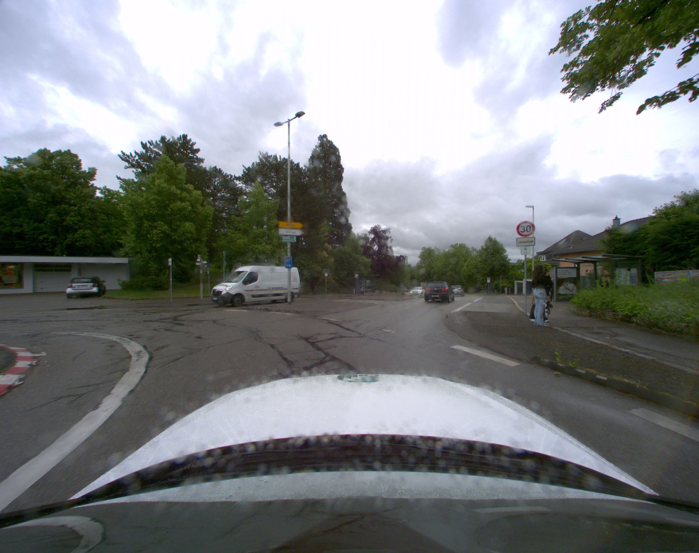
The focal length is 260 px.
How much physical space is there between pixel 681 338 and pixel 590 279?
1485cm

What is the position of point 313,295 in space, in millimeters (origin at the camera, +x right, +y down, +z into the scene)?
(-4399, 2171, 28205)

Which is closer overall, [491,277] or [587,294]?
[587,294]

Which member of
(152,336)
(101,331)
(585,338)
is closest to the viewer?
(585,338)

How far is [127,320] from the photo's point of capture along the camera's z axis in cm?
1006

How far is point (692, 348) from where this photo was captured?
470 cm

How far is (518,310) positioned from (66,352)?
1566 cm

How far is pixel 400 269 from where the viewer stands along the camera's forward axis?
55.8 meters

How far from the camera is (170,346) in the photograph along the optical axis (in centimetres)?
590

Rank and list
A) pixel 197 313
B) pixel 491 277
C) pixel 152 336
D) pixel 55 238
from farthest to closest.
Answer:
pixel 491 277, pixel 55 238, pixel 197 313, pixel 152 336

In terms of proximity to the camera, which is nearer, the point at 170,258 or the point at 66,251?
the point at 170,258

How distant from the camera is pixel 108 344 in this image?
6098mm

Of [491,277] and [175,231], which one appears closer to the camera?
[175,231]

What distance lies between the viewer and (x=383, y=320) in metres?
9.43

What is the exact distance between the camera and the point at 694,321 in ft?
17.1

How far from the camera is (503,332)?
634cm

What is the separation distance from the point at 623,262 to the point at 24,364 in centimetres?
2437

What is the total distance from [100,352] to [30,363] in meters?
0.92

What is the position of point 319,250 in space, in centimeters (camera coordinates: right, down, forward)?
(-424, -296, 3159)

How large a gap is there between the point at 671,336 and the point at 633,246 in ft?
43.5

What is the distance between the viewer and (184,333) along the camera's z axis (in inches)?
289

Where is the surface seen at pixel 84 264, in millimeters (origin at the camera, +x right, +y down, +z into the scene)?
(-25143, -941, 24380)

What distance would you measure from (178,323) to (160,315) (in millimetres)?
3118
